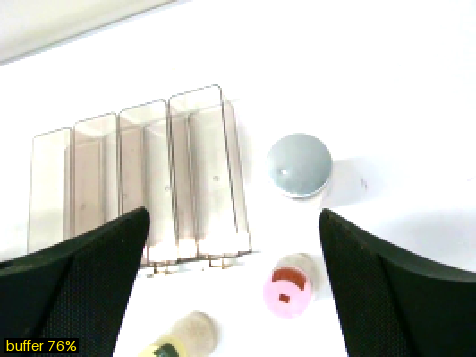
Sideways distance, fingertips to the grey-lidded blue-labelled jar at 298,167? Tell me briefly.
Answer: About 5.2cm to the right, I think.
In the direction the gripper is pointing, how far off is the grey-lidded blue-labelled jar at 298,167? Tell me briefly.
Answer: 8.7cm.
